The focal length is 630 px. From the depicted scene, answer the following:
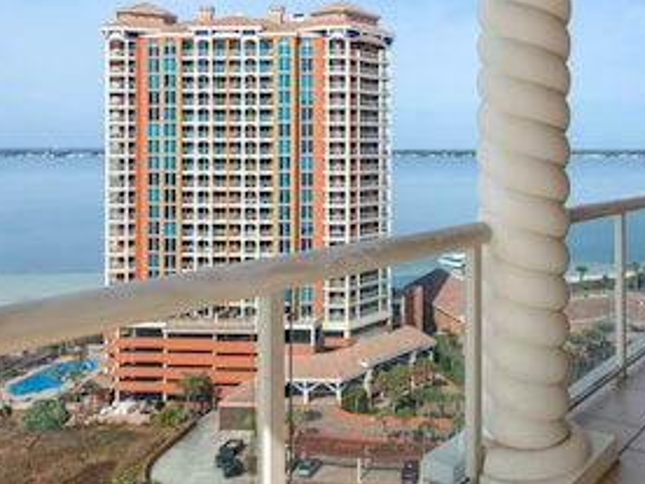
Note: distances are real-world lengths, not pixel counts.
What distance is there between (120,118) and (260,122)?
1.25 metres

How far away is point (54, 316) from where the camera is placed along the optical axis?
152 centimetres

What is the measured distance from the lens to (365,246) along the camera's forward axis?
215cm

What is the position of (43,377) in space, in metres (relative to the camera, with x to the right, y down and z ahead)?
(-0.54, 0.26, 1.50)

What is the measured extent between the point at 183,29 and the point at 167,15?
689mm

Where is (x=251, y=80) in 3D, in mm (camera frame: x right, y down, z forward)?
(-702, -1743, 6915)

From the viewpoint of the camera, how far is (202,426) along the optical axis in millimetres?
1793

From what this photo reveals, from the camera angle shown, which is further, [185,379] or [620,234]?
[620,234]

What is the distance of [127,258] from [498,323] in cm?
240

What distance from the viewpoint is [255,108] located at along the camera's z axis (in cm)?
654

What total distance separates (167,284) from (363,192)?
2426 mm

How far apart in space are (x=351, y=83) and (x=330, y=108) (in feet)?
0.99

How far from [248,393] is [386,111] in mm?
3842

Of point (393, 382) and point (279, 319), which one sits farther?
point (393, 382)

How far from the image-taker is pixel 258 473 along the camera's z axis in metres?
1.94

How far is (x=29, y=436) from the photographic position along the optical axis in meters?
1.47

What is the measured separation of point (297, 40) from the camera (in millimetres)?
6336

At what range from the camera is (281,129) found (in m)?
6.23

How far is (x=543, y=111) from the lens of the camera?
2443 millimetres

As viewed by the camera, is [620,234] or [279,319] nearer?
[279,319]

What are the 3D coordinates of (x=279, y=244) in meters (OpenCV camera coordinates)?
(-0.28, -0.01, 5.19)

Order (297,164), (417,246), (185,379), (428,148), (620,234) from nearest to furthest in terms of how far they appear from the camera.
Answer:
(185,379) < (417,246) < (620,234) < (297,164) < (428,148)

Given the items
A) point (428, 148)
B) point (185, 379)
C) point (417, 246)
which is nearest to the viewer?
point (185, 379)
